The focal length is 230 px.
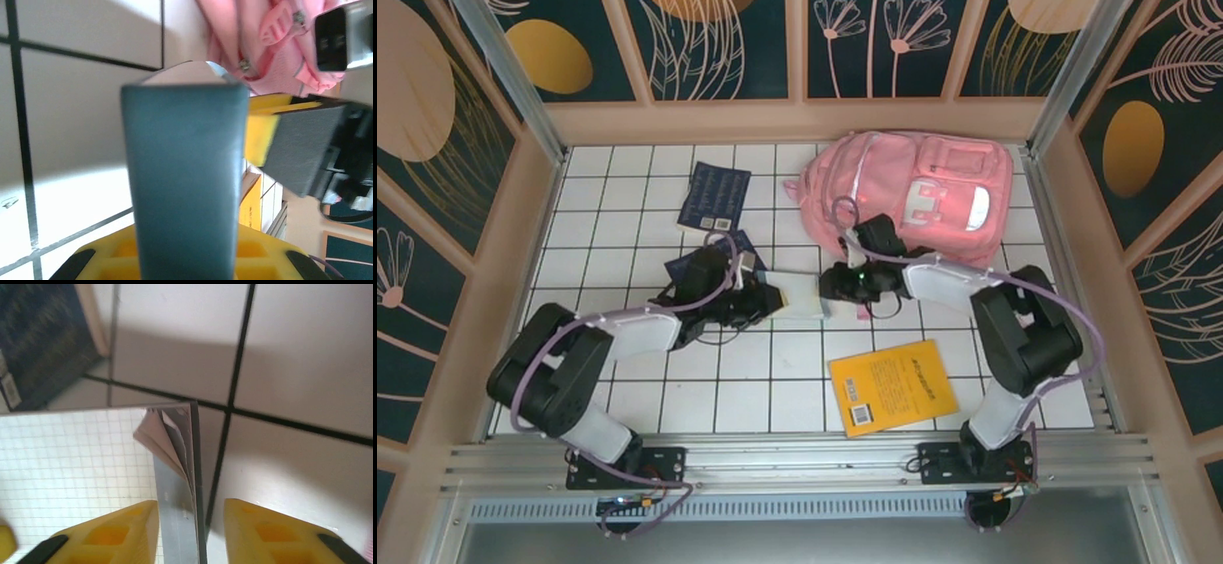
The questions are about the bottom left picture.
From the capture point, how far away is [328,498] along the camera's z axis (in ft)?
0.33

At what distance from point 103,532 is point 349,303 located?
12.1 cm

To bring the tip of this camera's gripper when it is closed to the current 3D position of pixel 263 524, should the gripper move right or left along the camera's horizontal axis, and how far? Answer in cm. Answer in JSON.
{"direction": "right", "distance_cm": 2.2}

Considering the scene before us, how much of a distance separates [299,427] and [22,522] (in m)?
0.13

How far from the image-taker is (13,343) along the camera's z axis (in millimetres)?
227

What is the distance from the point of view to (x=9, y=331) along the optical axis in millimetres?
226

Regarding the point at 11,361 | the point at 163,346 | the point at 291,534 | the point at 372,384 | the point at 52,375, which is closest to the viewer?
the point at 291,534

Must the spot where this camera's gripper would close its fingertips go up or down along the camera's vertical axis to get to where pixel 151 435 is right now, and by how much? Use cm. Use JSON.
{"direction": "up", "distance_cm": 3.1}

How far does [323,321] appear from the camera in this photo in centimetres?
9.3

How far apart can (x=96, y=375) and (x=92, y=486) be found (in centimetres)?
11.5

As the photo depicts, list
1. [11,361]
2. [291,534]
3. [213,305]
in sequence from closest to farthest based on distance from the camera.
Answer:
[291,534]
[213,305]
[11,361]

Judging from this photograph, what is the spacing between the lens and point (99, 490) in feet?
0.31

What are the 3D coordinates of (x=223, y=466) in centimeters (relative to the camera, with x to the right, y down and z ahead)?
(2.1, 2.2, 12.7)

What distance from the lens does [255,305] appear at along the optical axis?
10.8cm

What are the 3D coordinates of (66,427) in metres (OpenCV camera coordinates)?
(-0.048, 0.000, 0.092)

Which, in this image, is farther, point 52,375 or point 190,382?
point 52,375

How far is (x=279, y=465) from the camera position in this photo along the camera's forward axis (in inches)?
4.33

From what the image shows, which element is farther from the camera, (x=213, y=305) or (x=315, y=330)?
(x=213, y=305)

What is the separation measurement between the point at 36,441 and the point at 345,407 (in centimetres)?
12.8

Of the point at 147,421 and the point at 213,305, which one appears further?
the point at 213,305

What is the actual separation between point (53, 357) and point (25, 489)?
0.444 feet

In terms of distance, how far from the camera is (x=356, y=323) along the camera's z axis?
87mm

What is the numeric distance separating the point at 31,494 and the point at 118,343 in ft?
0.37

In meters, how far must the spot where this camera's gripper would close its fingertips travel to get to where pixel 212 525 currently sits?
0.05

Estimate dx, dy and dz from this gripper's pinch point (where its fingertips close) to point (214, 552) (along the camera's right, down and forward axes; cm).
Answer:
(1.5, 4.0, 4.3)

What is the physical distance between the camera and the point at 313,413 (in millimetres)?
99

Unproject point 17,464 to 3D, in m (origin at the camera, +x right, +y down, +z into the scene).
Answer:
(-0.073, 0.016, 0.098)
